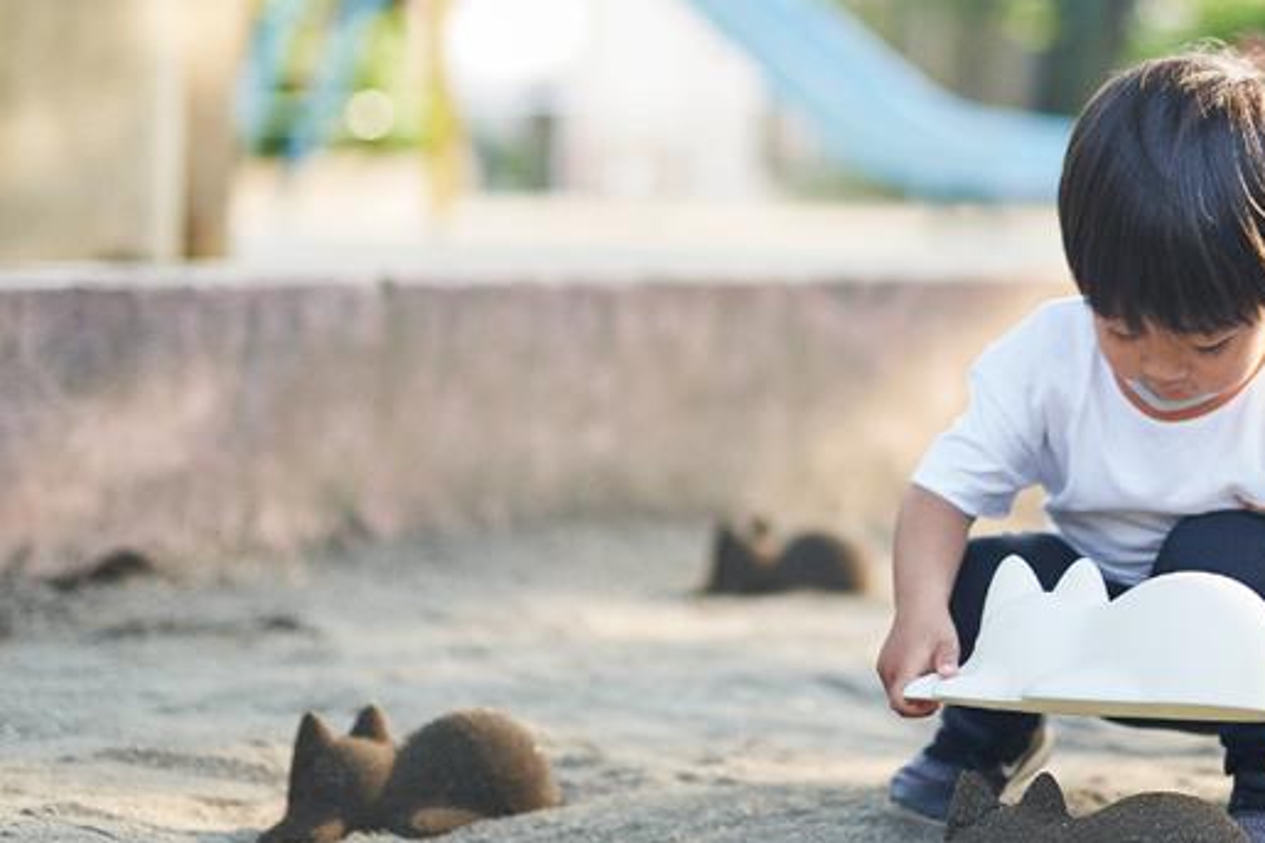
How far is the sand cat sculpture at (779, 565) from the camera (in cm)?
843.7
